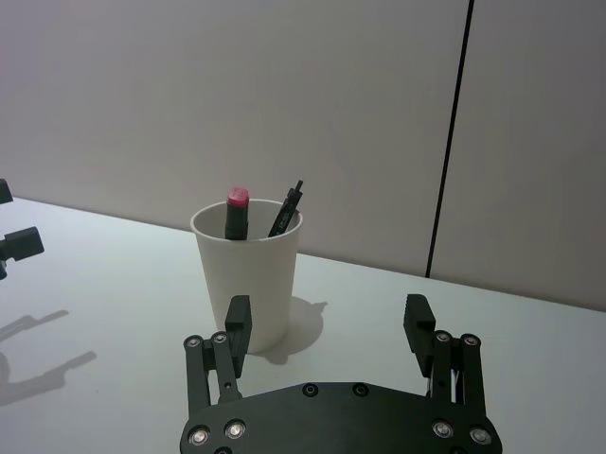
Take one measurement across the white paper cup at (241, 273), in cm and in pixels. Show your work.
Real size ≈ 7.1 cm
Opposite edges: (203, 269), (292, 280)
Size in the image = √((292 - 203)² + (280 - 269)²) = 90 px
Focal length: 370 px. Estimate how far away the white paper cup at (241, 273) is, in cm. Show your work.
Distance = focal length × real size / size in the image = 370 × 7.1 / 90 = 29.2 cm
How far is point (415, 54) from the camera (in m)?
0.356
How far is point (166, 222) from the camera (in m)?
0.560
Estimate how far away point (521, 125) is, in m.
0.348
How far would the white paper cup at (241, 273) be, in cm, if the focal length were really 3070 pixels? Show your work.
Distance = focal length × real size / size in the image = 3070 × 7.1 / 90 = 242.2 cm
